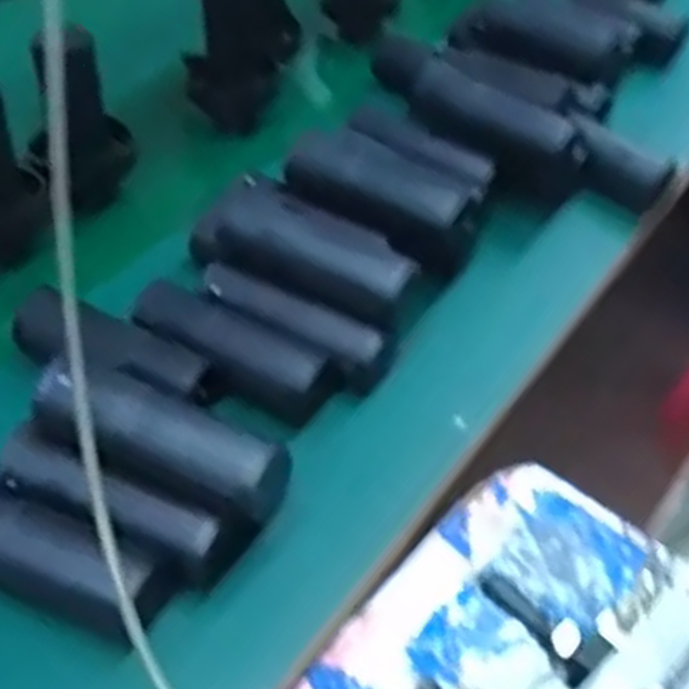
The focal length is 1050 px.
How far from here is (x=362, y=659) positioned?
0.688 m

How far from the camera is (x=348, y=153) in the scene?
0.916 m

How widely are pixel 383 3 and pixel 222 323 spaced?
2.101ft

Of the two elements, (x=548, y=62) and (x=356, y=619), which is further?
(x=548, y=62)

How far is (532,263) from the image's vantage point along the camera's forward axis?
98.4 cm

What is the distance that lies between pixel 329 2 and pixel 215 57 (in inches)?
8.82

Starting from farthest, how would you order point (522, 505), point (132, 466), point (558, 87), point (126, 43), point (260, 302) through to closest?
point (126, 43) → point (558, 87) → point (260, 302) → point (522, 505) → point (132, 466)

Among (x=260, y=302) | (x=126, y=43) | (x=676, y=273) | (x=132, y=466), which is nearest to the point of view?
(x=132, y=466)

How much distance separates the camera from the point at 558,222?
40.67 inches

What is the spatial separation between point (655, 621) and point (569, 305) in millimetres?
465

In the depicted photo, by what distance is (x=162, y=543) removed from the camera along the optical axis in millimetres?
658

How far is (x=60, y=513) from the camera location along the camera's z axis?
0.661 m

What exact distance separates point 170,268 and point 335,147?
0.600 feet

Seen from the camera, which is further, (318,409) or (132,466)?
(318,409)

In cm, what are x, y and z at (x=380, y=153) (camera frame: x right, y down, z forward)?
(3.2, -16.8, 92.5)

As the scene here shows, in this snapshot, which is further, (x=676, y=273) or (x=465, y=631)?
(x=676, y=273)

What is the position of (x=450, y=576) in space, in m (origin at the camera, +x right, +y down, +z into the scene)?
(0.074, 0.162, 0.738)

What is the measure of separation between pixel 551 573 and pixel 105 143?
21.67 inches

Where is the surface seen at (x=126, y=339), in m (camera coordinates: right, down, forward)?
(-0.167, -0.004, 0.802)

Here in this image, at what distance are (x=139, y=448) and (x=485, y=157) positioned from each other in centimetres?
49.9

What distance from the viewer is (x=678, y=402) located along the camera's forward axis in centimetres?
173.1

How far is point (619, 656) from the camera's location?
509 millimetres

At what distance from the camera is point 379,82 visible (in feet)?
3.908
